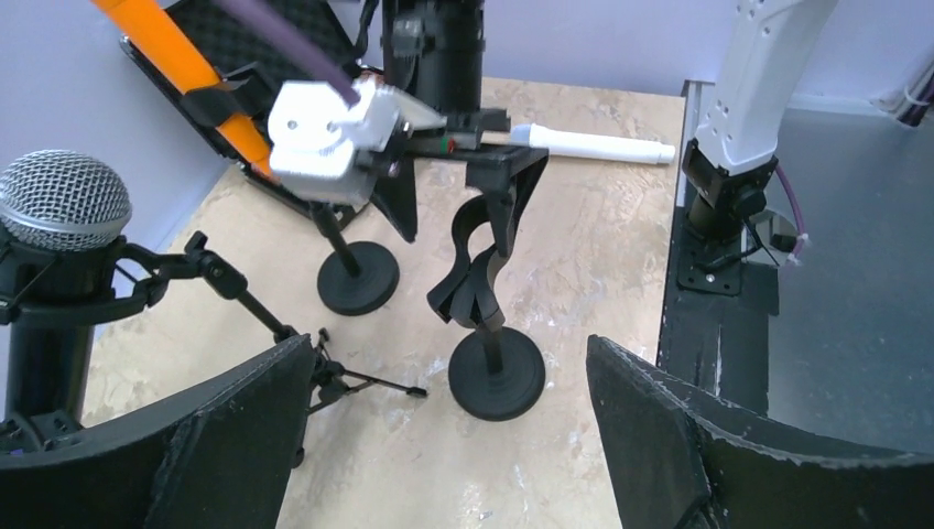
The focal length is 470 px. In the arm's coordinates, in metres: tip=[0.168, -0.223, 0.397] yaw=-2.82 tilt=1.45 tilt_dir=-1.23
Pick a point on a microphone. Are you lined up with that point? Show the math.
Microphone: at (66, 209)
Going straight down, the gripper lands at: (516, 516)
Gap right in the picture ~ -0.186 m
Gap up in the picture ~ 0.084 m
Picture right, in the arm's axes = (cos(yaw), sin(yaw)) = (cos(-2.82), sin(-2.82)) = (-0.949, -0.316)
Picture up, in the arm's axes = (-sin(yaw), cos(yaw)) = (0.316, -0.949)
Move = gap right * picture right + gap up * picture up = -0.186 * (-0.949, -0.316) + 0.084 * (0.316, -0.949) = (0.203, -0.021) m
New position = tip + move = (0.168, -0.223) + (0.203, -0.021) = (0.371, -0.244) m
Distance to move = sqrt(0.203**2 + (-0.021)**2) = 0.204 m
Lined up (within 0.02 m)? 0.204 >= 0.02, so no
